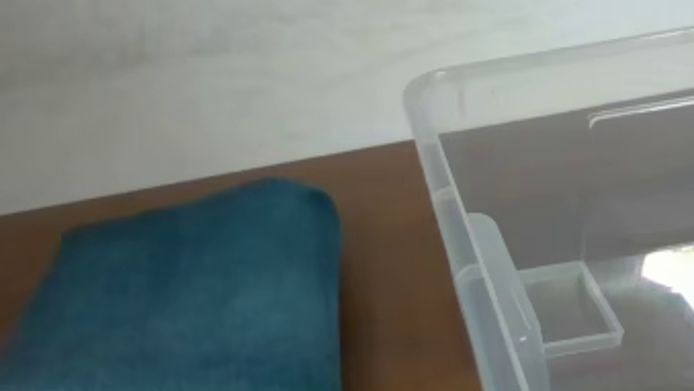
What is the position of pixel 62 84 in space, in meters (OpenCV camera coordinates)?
(-0.249, -0.096, 0.606)

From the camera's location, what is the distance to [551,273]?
398 millimetres

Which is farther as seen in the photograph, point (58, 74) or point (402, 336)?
point (58, 74)

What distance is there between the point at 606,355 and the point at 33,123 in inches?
20.81

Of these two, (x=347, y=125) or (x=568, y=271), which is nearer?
(x=568, y=271)

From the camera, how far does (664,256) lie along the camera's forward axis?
39.1cm

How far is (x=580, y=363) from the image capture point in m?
0.329

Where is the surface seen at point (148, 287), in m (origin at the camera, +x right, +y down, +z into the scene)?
(-0.111, 0.052, 0.379)

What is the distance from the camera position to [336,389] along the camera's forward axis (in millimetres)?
319

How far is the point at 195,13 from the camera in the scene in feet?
1.905

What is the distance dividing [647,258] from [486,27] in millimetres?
277

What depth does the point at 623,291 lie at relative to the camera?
0.371 m

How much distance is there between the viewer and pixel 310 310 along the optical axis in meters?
0.353

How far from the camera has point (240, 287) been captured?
36.6cm

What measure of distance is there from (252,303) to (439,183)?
0.483ft

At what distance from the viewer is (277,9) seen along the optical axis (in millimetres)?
580

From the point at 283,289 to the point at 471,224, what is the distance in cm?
15.5

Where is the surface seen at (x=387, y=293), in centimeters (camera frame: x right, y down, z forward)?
(2.6, 6.3, 42.1)

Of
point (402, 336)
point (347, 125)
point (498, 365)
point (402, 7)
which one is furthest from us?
point (347, 125)

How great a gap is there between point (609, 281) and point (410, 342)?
0.123 metres

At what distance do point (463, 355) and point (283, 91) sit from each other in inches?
13.16

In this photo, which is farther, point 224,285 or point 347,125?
point 347,125

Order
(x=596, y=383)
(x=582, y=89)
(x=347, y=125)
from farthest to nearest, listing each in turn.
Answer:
(x=347, y=125)
(x=582, y=89)
(x=596, y=383)
